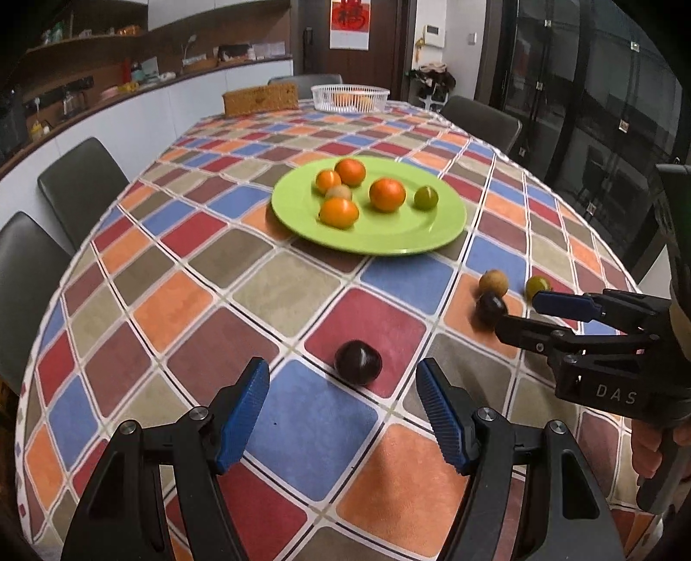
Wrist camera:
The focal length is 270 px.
Query: Need the closer of point x=473, y=422 and point x=324, y=385 to the camera.
Result: point x=473, y=422
Query: Please compare point x=362, y=301 and point x=171, y=483 and say which is nearer to the camera.
Result: point x=171, y=483
Query: Along the viewing direction, how far away is point x=318, y=346? Answer in cm. Roughly is fine. Just the number.
Result: 18
Query: Is point x=409, y=262 in excess of 10 cm from the lens? (yes/no)
Result: Yes
Query: Say the depth of point x=194, y=90. Answer in cm. Roughly is fine. Just the number.
Result: 121
Query: How far from point x=362, y=301 is point x=318, y=346? Answer in cm. Roughly is fine. Just the number.
Result: 5
